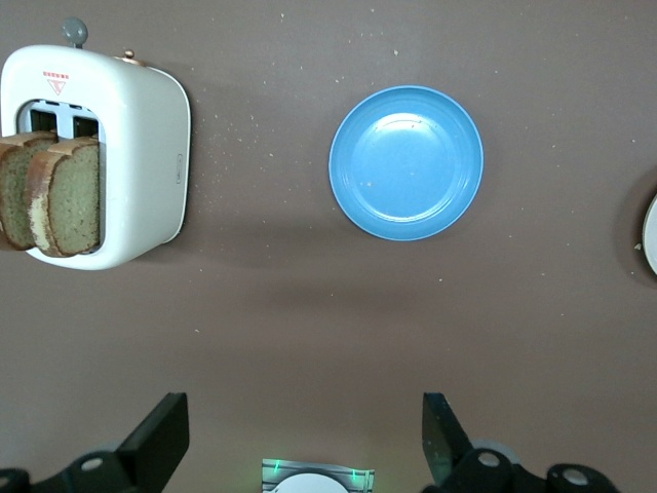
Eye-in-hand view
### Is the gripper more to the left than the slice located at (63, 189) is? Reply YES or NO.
NO

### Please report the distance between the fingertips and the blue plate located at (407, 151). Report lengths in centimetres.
42.3

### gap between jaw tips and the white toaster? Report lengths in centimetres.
37.4

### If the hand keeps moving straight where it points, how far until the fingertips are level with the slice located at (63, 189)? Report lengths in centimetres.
19.1

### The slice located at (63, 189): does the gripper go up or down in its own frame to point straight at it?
up

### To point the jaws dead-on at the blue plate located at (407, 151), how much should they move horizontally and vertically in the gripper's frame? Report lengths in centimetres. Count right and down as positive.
[10.8, -16.1]

